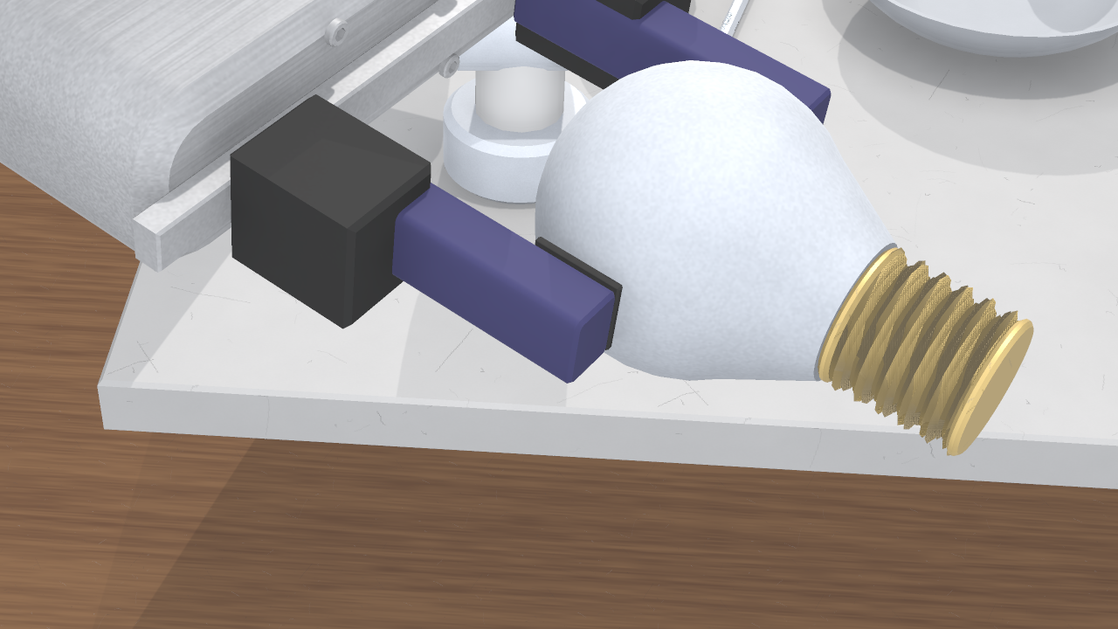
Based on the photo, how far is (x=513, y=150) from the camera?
0.945 metres

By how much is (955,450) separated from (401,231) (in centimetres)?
9.5

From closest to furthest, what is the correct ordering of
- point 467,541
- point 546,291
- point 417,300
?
1. point 546,291
2. point 417,300
3. point 467,541

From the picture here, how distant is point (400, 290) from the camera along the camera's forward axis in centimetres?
91.3

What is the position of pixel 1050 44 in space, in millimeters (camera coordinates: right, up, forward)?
(260, 143, 1036)

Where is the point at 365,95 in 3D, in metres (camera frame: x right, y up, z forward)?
(-0.034, 0.038, 0.343)

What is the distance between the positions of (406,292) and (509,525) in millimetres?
1021

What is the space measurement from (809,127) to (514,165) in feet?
2.078

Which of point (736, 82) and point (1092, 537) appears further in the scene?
point (1092, 537)

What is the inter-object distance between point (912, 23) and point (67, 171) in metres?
0.788

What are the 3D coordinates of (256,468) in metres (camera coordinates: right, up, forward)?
(-0.303, -0.154, 1.957)

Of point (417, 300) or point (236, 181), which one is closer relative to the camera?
point (236, 181)

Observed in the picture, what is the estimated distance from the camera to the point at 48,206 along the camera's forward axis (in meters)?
2.276

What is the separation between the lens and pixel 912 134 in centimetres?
102.6

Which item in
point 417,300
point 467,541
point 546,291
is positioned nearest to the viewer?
point 546,291

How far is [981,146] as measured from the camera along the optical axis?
40.15 inches

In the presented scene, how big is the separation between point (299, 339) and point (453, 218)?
22.70 inches

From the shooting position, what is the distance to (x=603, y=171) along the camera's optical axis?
12.28 inches

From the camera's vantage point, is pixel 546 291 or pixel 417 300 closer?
pixel 546 291

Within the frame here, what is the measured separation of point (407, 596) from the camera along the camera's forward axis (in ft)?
6.018

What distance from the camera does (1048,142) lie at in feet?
3.361

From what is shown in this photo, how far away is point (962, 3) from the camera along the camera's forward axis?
3.682ft

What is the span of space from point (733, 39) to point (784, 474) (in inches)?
64.81
